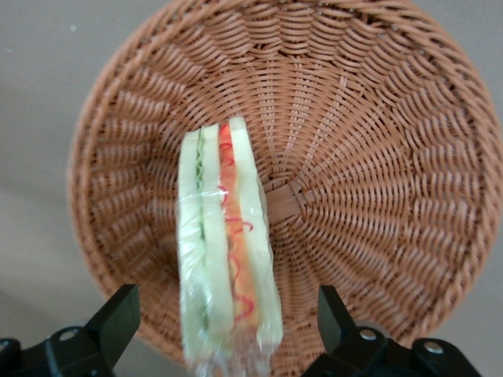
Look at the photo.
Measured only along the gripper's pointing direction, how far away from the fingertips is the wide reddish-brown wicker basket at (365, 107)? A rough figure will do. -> Roughly 9 centimetres.
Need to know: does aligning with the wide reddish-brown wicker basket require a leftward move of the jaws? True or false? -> False.
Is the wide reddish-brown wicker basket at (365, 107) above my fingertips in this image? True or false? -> True.
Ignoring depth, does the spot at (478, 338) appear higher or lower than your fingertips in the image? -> Lower.
